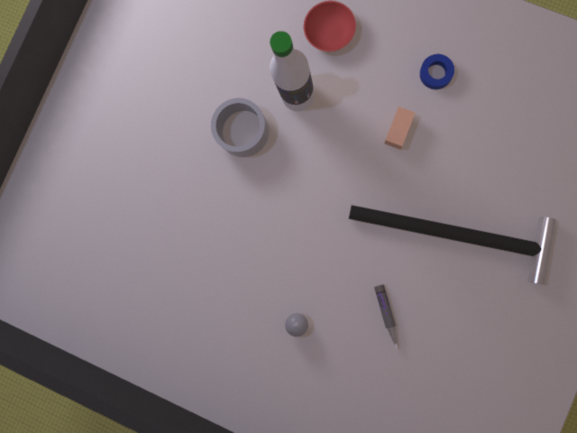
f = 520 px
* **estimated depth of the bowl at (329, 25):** 92.8 centimeters
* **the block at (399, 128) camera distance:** 87.3 centimeters
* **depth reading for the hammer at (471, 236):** 84.8 centimeters
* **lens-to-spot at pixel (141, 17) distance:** 97.7 centimeters
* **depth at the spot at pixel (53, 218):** 96.7 centimeters
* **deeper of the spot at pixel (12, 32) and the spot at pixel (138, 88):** the spot at pixel (12, 32)
